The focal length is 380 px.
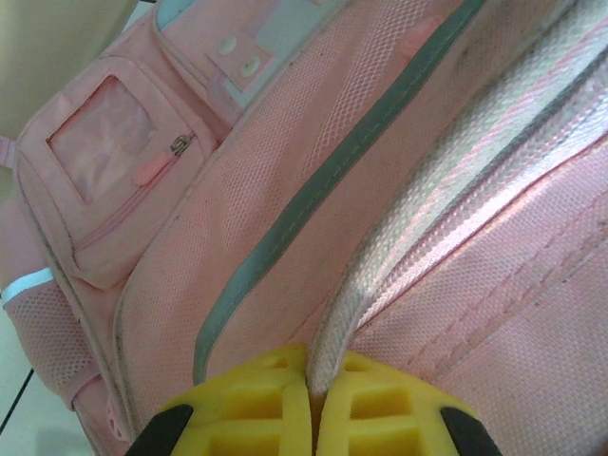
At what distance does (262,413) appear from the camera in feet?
0.233

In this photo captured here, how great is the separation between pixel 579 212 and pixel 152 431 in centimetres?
13.3

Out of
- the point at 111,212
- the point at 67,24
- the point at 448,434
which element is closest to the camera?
the point at 448,434

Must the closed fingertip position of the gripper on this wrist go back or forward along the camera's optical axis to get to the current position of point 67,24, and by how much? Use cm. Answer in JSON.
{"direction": "forward", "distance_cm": 24.8}

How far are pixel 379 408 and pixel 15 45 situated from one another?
40.2 cm

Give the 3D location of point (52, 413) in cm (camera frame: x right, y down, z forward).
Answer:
(-18.3, 13.4, 27.2)

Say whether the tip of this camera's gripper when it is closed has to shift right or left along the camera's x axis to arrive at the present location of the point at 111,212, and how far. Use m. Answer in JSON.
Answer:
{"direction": "left", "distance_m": 0.118}

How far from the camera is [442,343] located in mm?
126

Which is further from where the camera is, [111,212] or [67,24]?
[67,24]

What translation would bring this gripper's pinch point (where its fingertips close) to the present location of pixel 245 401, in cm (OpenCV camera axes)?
(-1.2, -0.2, -2.3)

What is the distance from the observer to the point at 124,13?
36.8 cm

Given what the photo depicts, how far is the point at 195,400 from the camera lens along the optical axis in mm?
65

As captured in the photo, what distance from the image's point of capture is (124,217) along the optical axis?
22.5cm

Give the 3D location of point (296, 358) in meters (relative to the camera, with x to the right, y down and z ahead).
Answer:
(-0.001, 0.028, 0.082)

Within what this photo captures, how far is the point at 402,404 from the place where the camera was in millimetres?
68

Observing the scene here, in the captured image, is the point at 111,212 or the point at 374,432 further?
the point at 111,212

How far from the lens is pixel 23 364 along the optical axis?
28.9 cm

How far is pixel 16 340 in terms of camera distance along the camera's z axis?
0.296 m

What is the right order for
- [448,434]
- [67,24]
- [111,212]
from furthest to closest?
[67,24], [111,212], [448,434]

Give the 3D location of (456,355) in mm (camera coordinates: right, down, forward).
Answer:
(52, 42, 125)

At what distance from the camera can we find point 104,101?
257mm

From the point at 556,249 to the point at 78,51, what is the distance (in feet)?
1.373

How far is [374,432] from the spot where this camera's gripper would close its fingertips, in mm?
37

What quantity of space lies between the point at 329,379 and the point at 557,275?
9.0 centimetres

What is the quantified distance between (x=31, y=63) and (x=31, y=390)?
0.275m
